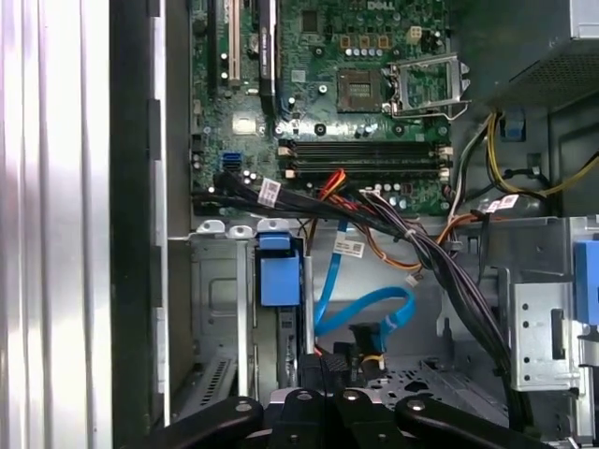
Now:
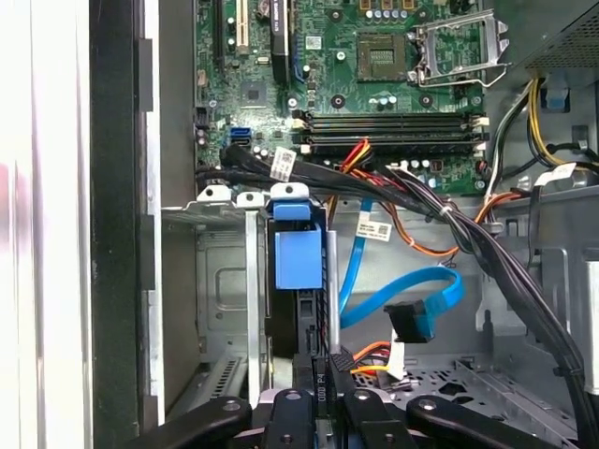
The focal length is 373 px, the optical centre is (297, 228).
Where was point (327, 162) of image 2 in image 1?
[309, 185]
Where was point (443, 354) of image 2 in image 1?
[411, 355]
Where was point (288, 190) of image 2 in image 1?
[272, 224]
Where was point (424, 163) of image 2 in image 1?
[395, 186]
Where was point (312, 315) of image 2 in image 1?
[291, 327]
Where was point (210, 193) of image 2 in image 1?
[207, 226]
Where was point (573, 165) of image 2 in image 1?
[516, 196]
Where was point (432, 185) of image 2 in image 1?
[403, 206]
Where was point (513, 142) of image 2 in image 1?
[475, 167]
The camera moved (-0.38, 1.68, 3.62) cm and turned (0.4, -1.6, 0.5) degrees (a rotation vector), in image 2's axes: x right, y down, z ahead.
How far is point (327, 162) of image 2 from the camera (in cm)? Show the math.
Match in image 1: (309, 185)
Lens distortion: small
With the camera's turn undone = (309, 185) rotated by (-0.4, 1.6, -0.5) degrees = (319, 187)
Parallax in y = 187 - 162 = 25 px
Pixels from centre = 187 - 228 = -41 px
Depth = (focal length * move down - pixels from centre * move ahead) / parallax = (373 * 1.68 - (-41) * 3.62) / 25 = (626.64 - (-148.42)) / 25 = 775.06 / 25 = 31.0 cm
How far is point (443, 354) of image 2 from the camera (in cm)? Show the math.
Match in image 1: (411, 355)
Lens distortion: small
With the camera's turn undone = (411, 355) rotated by (-0.4, 1.6, -0.5) degrees = (424, 358)
Parallax in x = 424 - 443 = -19 px
Pixels from centre = 424 - 297 = 127 px
Depth = (focal length * move right - pixels from centre * move ahead) / parallax = (373 * (-0.38) - 127 * 3.62) / (-19) = (-141.74 - 459.74) / (-19) = -601.48 / (-19) = 31.7 cm
